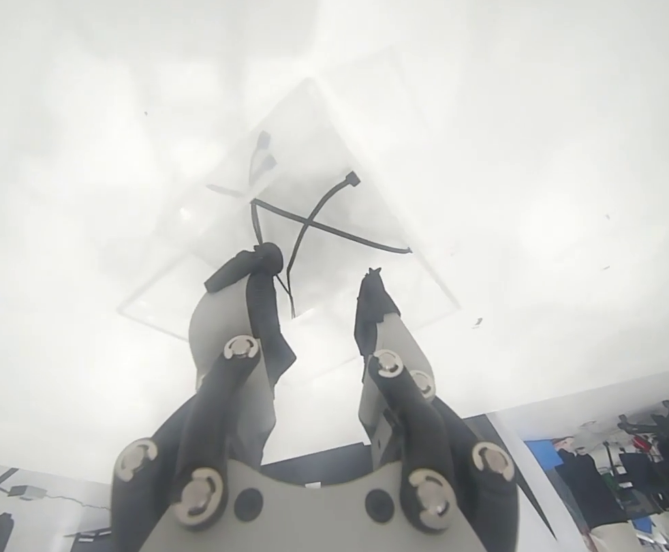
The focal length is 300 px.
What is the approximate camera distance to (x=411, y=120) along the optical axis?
0.116 m

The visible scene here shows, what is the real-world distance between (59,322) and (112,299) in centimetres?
3.9

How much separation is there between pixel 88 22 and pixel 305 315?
0.488 feet

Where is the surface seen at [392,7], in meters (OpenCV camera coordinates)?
(0.016, -0.077, 0.093)

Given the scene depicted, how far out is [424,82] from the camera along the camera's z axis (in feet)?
0.356

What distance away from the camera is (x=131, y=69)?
9.2 centimetres

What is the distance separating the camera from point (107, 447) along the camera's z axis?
28.4 cm

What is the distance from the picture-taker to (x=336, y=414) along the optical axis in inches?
12.00

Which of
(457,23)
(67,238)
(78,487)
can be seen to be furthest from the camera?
(78,487)

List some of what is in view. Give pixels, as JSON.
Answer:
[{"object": "clear square sheet", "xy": [324, 161]}]

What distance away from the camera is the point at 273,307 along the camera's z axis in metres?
0.111

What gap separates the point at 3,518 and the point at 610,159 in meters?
2.790

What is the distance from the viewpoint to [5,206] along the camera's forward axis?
0.372ft

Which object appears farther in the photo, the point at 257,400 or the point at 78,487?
the point at 78,487

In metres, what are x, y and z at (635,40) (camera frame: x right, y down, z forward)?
(0.099, -0.077, 0.110)

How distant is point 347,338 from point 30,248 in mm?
174

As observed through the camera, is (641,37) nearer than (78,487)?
Yes

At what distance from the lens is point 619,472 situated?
341.0 centimetres
